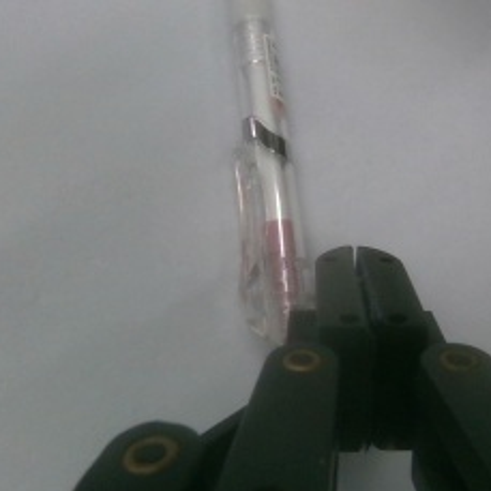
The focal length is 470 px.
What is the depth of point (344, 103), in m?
0.132
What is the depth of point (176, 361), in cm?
10.5
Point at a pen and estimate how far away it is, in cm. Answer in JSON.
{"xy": [275, 286], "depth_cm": 10.5}
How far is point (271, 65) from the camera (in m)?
0.133
